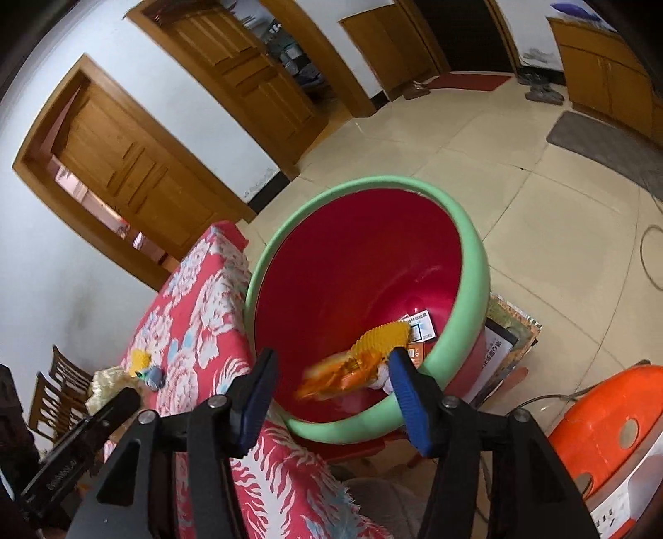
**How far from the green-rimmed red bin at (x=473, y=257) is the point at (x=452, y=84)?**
I'd say 228.7 cm.

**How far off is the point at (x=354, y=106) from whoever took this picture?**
About 178.0 cm from the camera.

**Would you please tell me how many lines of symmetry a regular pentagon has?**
Five lines

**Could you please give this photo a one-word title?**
Tidying

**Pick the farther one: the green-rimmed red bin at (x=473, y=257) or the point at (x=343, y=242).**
The more distant is the point at (x=343, y=242).

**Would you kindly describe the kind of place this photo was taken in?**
It appears to be a room inside a home, with a pale tiled floor and wooden doors.

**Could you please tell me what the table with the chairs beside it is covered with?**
It is covered with a red cloth that has a white floral pattern.

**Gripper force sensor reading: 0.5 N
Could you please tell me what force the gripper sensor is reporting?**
0.5 N

